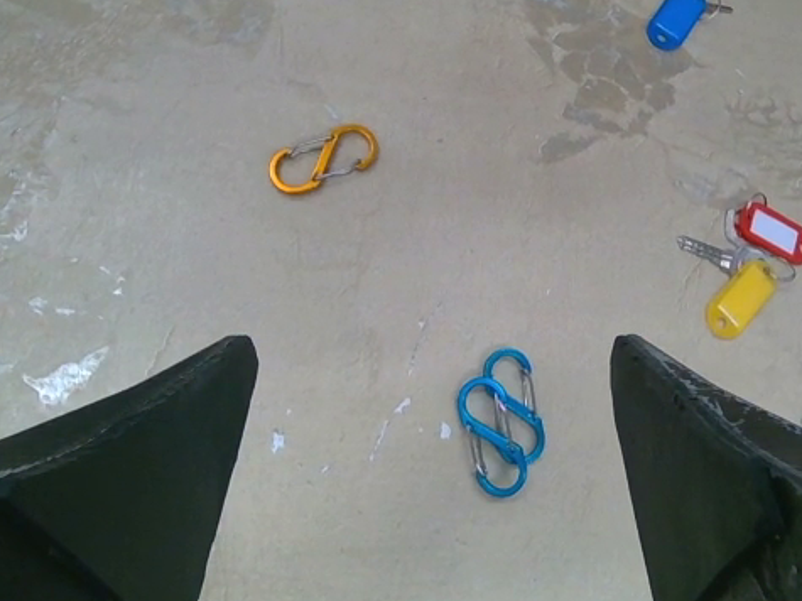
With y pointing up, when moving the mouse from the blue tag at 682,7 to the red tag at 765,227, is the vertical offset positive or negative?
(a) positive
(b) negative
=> (b) negative
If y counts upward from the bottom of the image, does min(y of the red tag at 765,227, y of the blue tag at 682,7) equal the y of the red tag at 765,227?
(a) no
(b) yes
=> (b) yes
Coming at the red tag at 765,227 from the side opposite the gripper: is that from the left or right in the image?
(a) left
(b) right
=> (b) right
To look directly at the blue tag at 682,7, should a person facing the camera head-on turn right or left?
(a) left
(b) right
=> (a) left
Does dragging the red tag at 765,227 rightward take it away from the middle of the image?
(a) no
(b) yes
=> (b) yes
